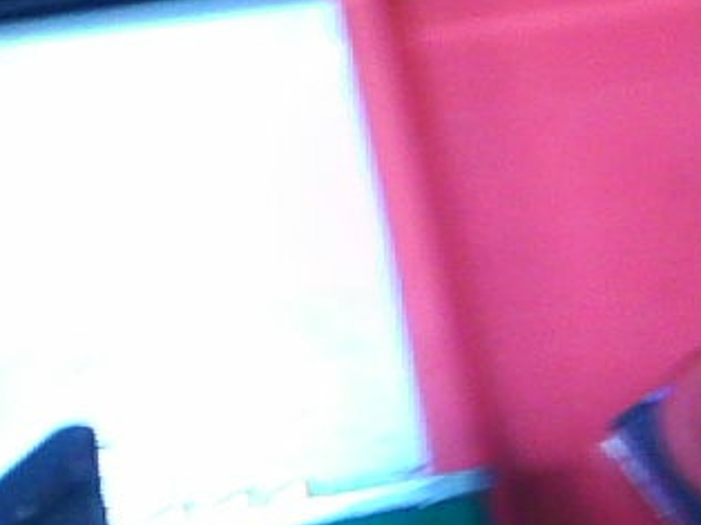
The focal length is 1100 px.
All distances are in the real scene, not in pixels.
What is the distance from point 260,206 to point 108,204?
0.154 ft

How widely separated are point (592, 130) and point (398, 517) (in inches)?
5.86

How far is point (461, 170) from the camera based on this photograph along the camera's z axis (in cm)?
33.7

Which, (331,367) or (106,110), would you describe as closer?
(331,367)

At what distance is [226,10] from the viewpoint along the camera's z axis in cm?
36.0

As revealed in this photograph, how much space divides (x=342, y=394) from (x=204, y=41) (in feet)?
0.406

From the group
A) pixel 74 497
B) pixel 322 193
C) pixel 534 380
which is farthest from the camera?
pixel 322 193

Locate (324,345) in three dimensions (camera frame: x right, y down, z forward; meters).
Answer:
(-0.008, 0.024, 0.329)

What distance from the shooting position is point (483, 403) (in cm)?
30.8

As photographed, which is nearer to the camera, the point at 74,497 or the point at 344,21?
the point at 74,497

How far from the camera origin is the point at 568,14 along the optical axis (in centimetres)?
34.9

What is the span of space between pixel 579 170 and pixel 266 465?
12.9 cm

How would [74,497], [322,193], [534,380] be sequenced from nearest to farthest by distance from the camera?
[74,497] → [534,380] → [322,193]

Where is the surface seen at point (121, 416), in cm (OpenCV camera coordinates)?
(-6.6, 4.5, 32.8)

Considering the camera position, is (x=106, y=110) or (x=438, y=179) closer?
(x=438, y=179)

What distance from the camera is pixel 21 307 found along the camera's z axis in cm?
33.8

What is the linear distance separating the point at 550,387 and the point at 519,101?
0.296 feet

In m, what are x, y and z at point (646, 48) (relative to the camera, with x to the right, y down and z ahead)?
(0.094, -0.068, 0.345)

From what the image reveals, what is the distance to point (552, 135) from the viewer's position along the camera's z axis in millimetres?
339

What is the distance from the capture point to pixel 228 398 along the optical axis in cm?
32.7

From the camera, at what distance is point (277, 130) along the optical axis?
348mm

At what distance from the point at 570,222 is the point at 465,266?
0.036 m

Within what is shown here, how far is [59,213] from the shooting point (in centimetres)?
34.5
